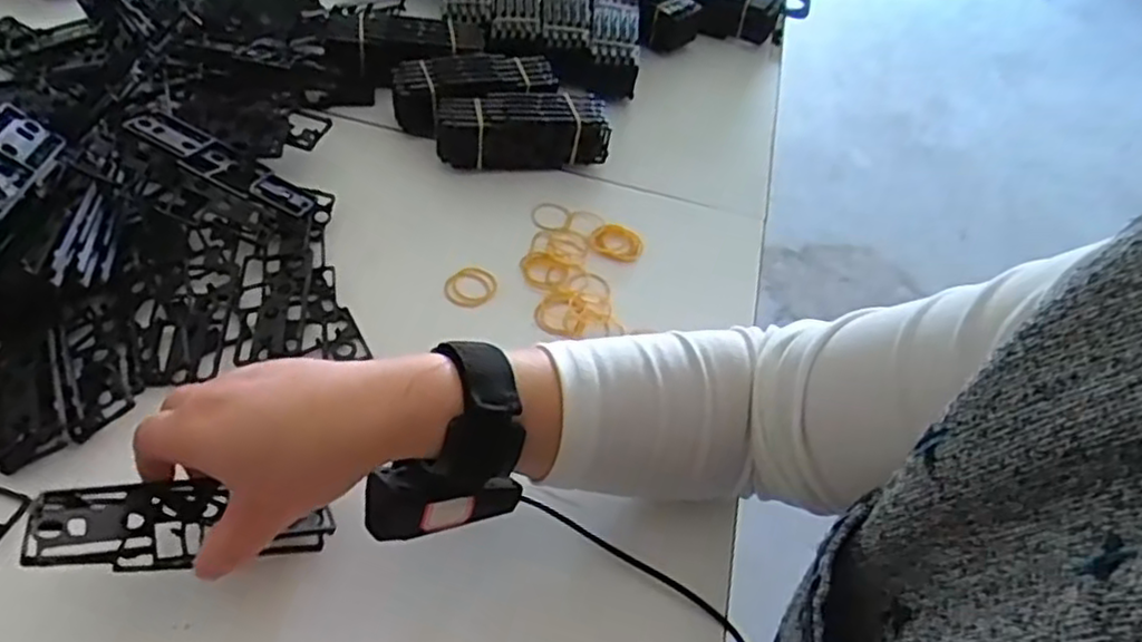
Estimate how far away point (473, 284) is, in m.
0.499
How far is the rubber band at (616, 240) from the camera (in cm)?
53.9
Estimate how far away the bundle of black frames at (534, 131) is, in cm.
58.2
